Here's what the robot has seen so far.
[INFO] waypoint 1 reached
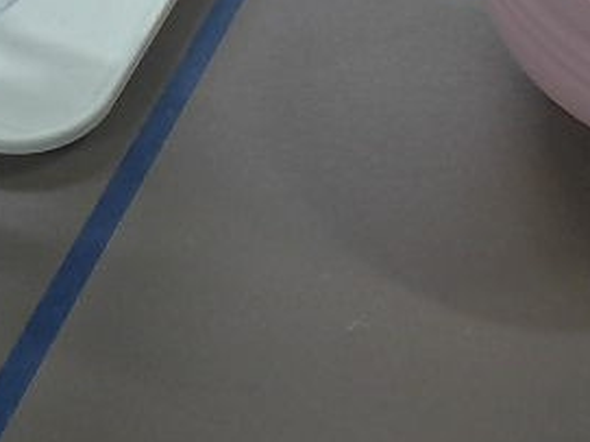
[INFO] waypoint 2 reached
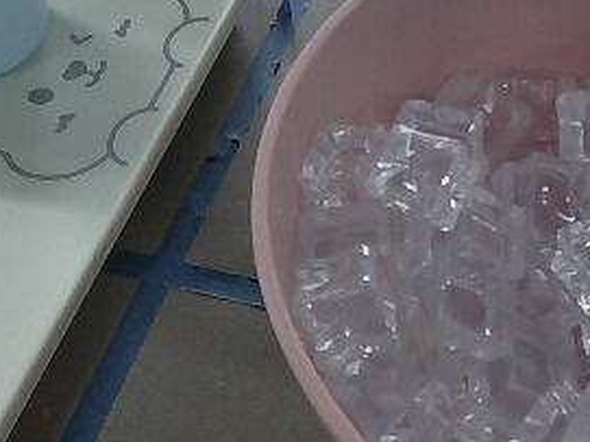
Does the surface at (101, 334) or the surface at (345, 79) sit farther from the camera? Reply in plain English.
The surface at (101, 334) is more distant.
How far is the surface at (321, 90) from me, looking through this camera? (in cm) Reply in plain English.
Depth: 24.3cm.
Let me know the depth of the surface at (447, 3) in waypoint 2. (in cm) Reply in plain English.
I'd say 26.8cm.
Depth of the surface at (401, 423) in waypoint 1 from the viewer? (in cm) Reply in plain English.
Close to 31.5cm.
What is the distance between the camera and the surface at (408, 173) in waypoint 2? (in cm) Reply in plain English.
24.3cm.
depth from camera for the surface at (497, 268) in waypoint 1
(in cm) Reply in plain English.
About 34.7cm from the camera.
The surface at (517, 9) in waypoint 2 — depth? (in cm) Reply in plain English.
I'd estimate 27.8cm.
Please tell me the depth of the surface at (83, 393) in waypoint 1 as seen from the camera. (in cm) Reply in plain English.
Maybe 31.2cm.
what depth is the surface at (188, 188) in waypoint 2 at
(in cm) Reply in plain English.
Depth: 34.4cm.
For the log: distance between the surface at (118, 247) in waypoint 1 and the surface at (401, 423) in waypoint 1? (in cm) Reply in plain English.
Estimated: 10.9cm.
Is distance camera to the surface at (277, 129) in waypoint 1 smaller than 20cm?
nope
